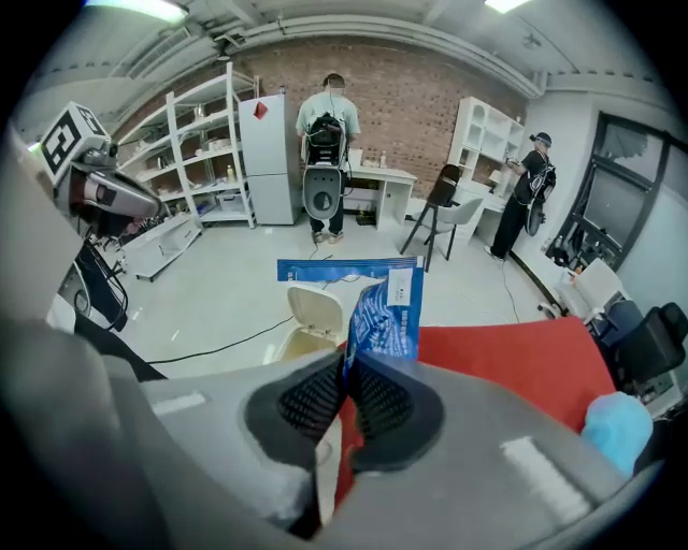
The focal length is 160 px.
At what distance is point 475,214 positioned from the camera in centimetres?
170.2

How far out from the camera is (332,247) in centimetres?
172.7

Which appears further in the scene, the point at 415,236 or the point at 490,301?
the point at 415,236

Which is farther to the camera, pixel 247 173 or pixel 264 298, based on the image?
pixel 247 173

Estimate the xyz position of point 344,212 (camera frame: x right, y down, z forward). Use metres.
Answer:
(-0.034, -0.909, 2.397)

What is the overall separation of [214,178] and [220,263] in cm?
165.6

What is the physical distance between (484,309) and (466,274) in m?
0.47

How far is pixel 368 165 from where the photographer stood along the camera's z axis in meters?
1.94

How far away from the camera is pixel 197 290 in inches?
45.64

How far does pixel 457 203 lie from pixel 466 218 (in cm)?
37.2

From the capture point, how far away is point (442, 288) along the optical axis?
4.430 ft

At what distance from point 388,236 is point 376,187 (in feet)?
2.61

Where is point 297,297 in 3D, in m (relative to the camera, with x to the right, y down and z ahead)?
(-0.151, 0.078, 0.480)

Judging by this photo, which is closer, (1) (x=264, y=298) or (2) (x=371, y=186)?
(1) (x=264, y=298)

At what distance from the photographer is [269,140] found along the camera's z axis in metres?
1.33

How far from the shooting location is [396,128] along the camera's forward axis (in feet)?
5.38

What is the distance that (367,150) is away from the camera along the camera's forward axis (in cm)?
186.9

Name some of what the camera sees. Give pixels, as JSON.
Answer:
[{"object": "blue wrapper", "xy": [382, 307]}]
